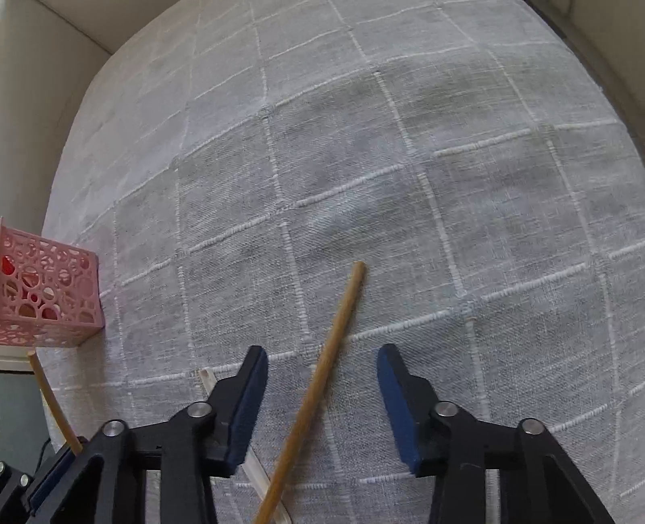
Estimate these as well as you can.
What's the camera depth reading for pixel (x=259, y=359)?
9.7 centimeters
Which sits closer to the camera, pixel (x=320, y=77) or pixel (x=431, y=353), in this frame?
Pixel (x=431, y=353)
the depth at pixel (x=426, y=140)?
11.9 centimeters
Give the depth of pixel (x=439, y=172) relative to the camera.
11.6 centimeters
